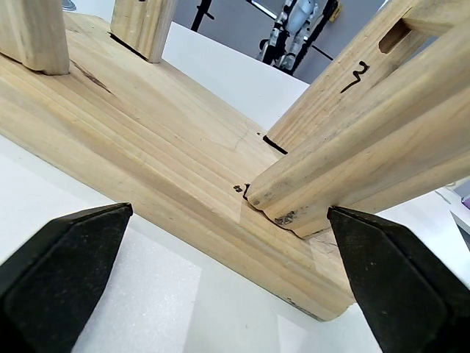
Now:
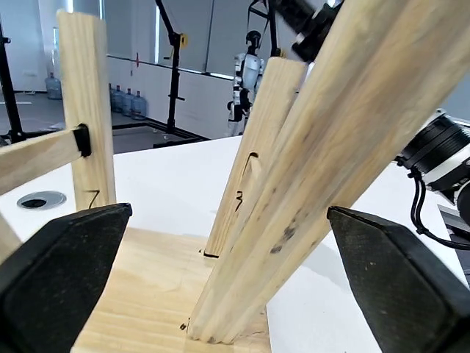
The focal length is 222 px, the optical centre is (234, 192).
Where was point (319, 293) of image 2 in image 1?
hidden
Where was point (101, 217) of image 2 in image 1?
on the gripper
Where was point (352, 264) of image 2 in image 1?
on the gripper
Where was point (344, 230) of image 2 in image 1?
on the gripper
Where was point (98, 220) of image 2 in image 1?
on the gripper
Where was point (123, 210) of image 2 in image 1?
on the gripper
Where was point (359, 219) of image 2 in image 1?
on the gripper
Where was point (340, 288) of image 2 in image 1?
hidden
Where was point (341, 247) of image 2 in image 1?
on the gripper
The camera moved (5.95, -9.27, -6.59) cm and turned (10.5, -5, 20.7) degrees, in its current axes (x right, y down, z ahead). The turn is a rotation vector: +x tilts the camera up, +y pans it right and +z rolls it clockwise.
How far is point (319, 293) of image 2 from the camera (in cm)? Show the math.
Match in image 1: hidden, so can't triangulate
Estimated depth ≈ 26.8 cm
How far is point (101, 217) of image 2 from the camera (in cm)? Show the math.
Match in image 1: it moves with the camera, so can't triangulate
Estimated depth ≈ 7.8 cm
